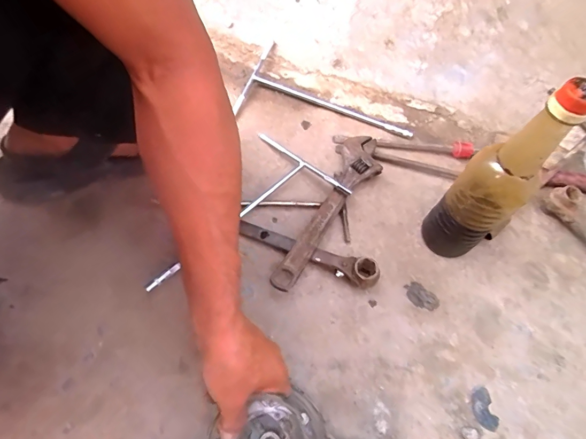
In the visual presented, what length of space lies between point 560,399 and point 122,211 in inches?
24.66

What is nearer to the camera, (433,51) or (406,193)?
(406,193)

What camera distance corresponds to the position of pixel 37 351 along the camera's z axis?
473mm

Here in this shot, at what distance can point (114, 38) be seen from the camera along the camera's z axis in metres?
0.271

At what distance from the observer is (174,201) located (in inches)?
13.48

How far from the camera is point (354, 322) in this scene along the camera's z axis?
1.682 feet

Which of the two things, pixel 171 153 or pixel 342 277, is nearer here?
pixel 171 153

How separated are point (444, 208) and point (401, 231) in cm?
8.6

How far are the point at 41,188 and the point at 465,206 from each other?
555 millimetres

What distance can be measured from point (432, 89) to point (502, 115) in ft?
0.429

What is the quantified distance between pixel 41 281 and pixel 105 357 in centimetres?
13.5

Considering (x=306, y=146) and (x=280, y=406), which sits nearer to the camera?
(x=280, y=406)

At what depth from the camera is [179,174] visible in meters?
0.331

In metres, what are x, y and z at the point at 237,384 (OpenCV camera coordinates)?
(-0.053, 0.156, 0.366)

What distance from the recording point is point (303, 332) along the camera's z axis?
50.2 cm

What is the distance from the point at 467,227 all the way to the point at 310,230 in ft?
0.655

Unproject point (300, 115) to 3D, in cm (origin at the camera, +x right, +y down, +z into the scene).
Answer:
(1.3, -18.2, 67.4)

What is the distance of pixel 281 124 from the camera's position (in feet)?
2.217

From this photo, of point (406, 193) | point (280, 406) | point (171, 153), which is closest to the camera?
point (171, 153)

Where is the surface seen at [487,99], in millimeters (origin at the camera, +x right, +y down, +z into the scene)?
(345, -214, 688)

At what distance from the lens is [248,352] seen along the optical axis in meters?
0.365

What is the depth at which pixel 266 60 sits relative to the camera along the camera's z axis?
712 mm

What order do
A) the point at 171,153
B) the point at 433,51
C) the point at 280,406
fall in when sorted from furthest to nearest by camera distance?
the point at 433,51
the point at 280,406
the point at 171,153
